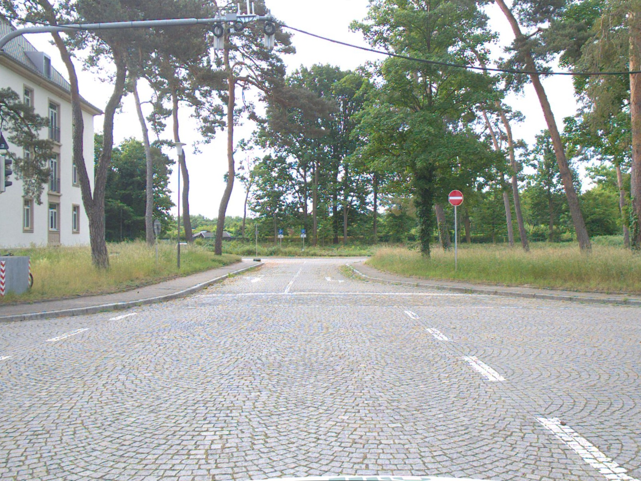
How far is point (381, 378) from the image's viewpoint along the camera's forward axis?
7.08 metres

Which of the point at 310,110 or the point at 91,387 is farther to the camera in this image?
the point at 310,110

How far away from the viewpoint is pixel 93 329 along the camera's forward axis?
1136cm

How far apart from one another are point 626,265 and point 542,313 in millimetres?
7398

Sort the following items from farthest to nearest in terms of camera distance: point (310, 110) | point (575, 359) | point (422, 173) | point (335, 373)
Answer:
point (310, 110), point (422, 173), point (575, 359), point (335, 373)

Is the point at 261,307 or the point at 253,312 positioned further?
the point at 261,307

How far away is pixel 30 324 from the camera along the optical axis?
1246 cm

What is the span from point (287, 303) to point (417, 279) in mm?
11003

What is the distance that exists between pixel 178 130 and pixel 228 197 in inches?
363

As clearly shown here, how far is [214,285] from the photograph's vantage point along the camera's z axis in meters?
23.9

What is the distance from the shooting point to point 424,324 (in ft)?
38.9

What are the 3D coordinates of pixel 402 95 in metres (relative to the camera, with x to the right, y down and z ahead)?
(3.61, -6.10, 28.51)

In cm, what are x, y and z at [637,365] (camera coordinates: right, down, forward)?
(392, 148, 786)

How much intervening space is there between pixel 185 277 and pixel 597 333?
62.6 ft

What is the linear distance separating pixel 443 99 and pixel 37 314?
20.5 m

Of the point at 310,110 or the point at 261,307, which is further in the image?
the point at 310,110

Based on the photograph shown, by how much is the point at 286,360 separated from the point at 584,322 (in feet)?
22.2

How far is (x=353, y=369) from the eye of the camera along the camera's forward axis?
24.9 ft

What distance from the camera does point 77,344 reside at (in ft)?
32.0

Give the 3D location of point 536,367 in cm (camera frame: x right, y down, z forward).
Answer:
(262, 146, 774)

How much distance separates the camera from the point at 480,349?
9.00 m

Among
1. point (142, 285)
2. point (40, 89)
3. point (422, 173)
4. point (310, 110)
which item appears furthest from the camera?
point (40, 89)

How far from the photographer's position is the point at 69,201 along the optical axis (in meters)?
50.4
